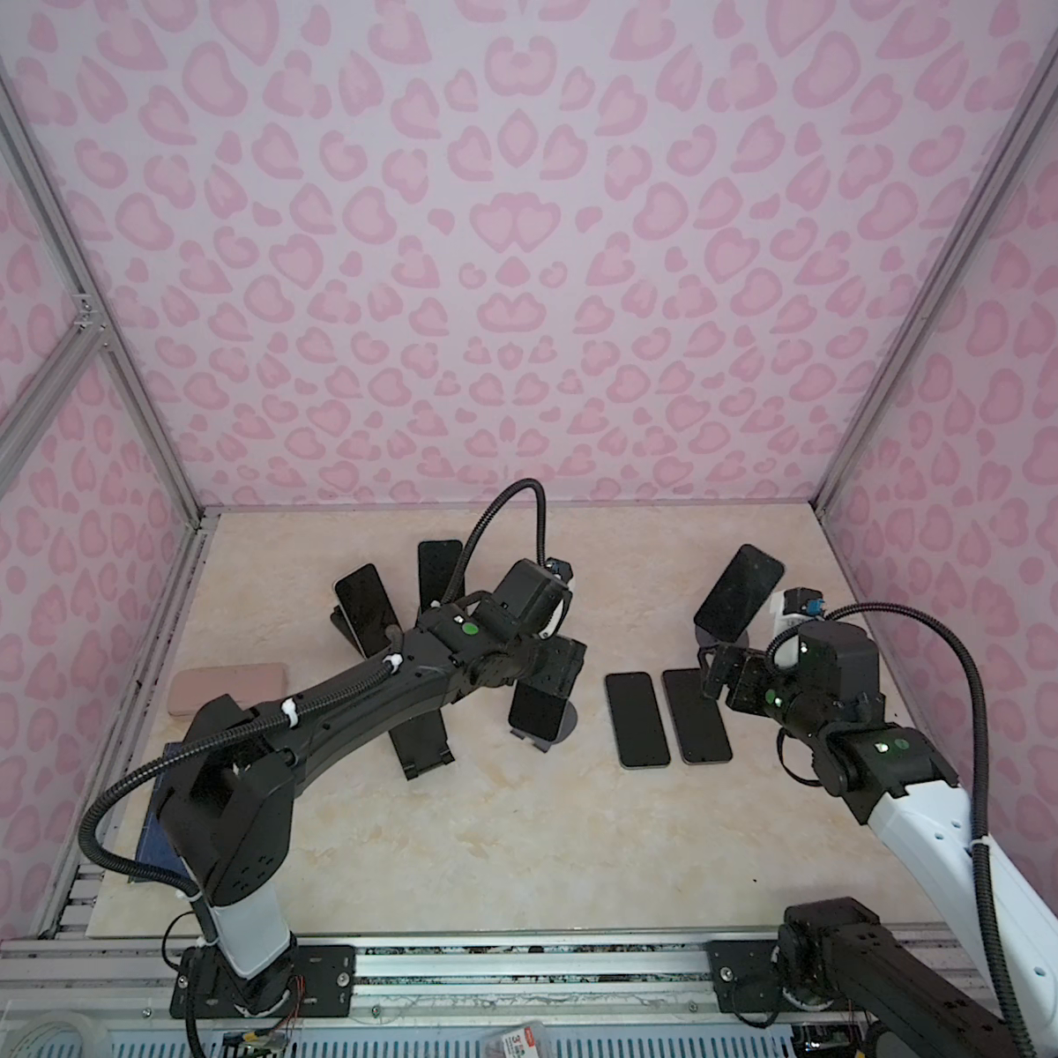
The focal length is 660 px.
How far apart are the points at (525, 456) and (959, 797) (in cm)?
81.3
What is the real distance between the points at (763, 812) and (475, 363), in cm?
76.9
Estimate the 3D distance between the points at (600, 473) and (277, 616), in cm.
62.4
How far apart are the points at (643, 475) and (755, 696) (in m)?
0.59
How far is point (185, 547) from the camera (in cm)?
122.4
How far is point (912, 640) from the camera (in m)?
1.05
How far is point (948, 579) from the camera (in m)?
0.97
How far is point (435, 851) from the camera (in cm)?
84.2
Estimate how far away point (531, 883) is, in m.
0.82
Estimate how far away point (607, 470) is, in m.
1.21
